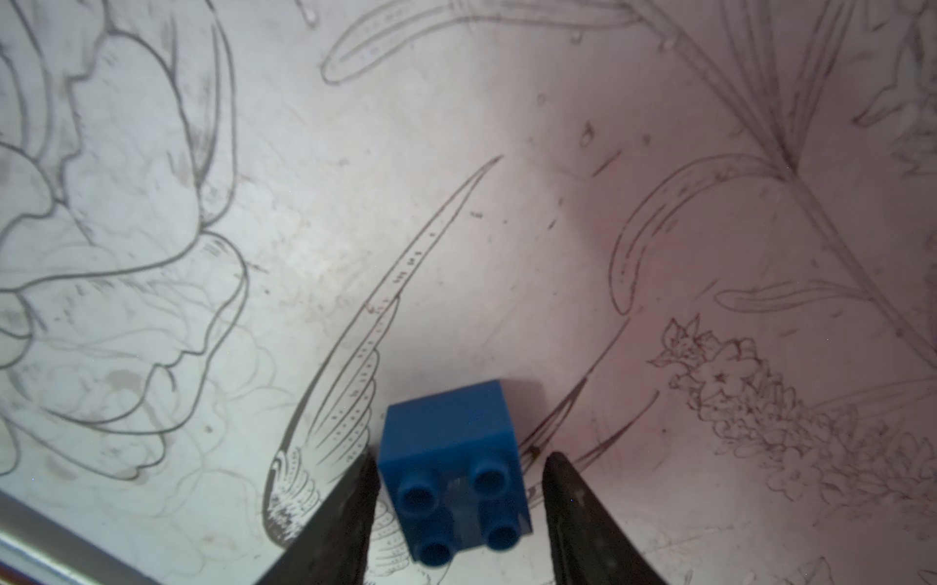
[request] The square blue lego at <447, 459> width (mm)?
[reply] 30 millimetres
